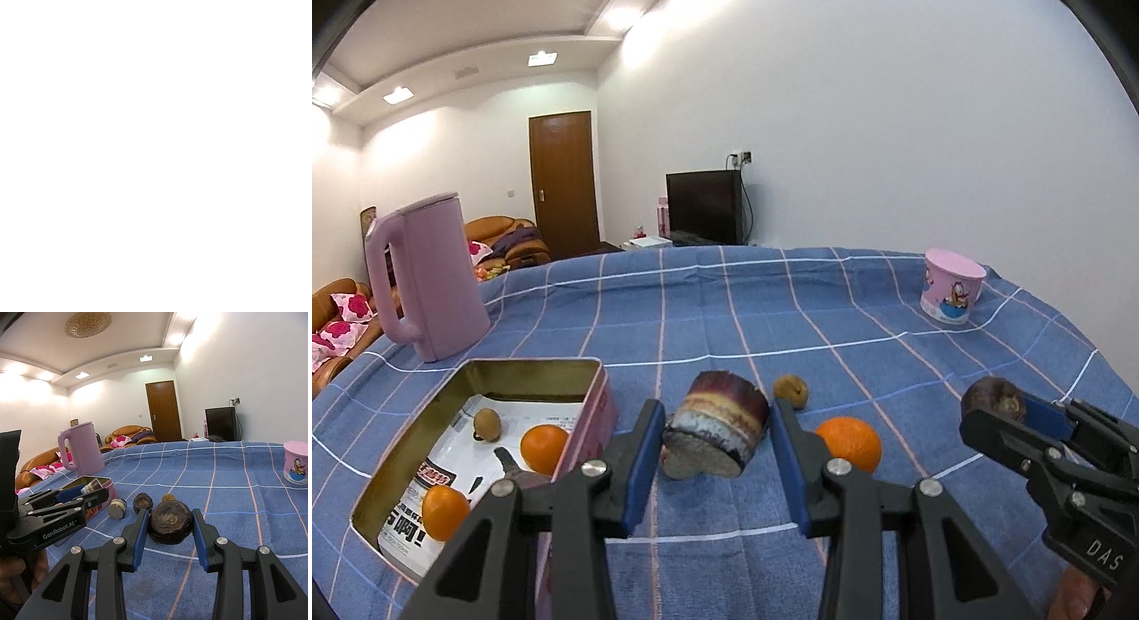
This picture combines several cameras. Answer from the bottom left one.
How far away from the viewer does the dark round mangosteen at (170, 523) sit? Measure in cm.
That's 9.9 centimetres.
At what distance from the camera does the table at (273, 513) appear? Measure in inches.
Approximately 6.6 inches.
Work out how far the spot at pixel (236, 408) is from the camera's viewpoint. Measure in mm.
1469 millimetres.
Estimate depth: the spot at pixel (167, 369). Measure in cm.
Approximately 392.0 centimetres.
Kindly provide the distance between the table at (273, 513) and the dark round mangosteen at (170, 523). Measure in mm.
Around 199 millimetres.
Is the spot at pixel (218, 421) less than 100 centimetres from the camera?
no
